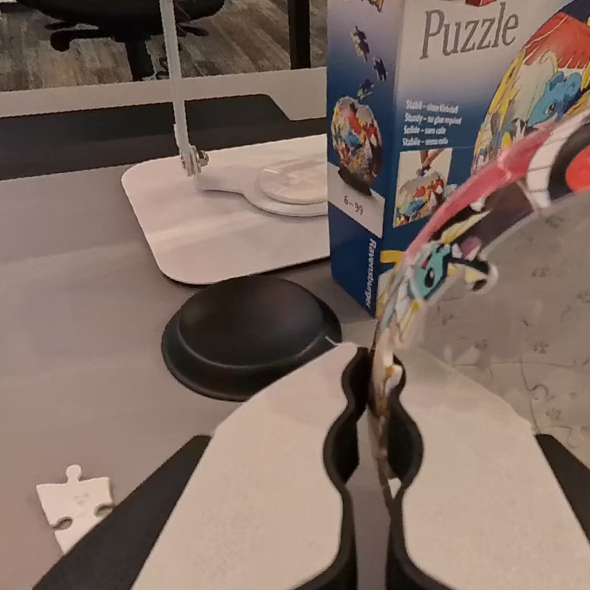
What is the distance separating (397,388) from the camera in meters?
0.105

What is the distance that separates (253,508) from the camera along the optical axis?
3.02 inches

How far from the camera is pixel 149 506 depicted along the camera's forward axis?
3.14 inches

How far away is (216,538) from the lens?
0.237 ft

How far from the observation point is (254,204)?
1.251ft

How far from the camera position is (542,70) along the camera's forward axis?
0.833 feet

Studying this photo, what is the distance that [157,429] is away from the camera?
9.29 inches

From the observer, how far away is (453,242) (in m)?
0.097
